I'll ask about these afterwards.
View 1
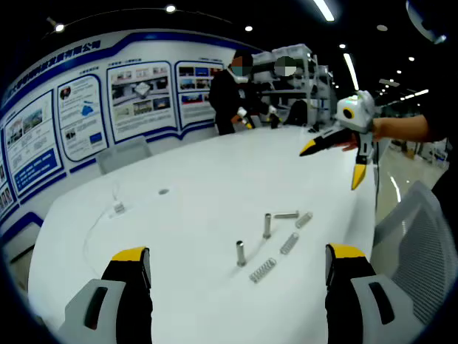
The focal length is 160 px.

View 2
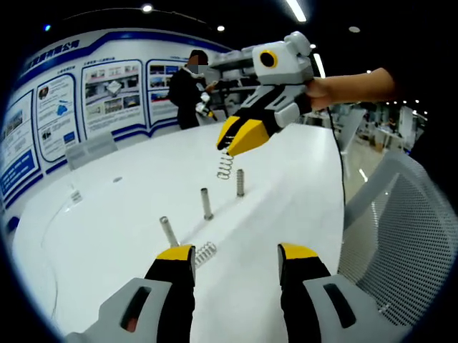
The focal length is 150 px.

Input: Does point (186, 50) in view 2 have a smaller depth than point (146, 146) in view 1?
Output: no
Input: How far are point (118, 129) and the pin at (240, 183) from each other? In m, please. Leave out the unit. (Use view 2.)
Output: 2.13
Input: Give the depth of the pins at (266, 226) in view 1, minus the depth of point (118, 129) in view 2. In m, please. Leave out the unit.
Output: -1.29
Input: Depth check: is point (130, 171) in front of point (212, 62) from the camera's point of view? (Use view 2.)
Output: yes
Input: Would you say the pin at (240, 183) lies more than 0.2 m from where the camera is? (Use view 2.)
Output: yes
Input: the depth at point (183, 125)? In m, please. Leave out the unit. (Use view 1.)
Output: 2.25
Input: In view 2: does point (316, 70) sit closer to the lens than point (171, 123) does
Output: no
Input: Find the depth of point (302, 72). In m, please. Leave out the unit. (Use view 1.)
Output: 2.28
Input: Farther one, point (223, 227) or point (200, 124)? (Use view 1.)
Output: point (200, 124)
